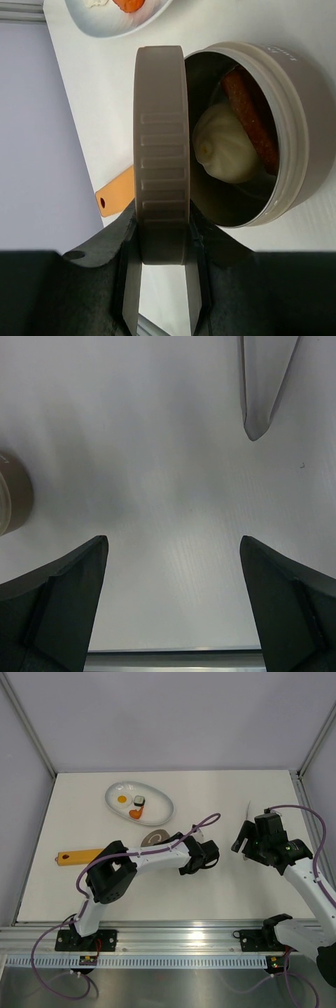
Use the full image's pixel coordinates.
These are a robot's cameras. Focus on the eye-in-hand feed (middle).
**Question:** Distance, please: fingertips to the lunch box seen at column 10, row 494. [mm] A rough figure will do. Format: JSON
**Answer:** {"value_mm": 265}

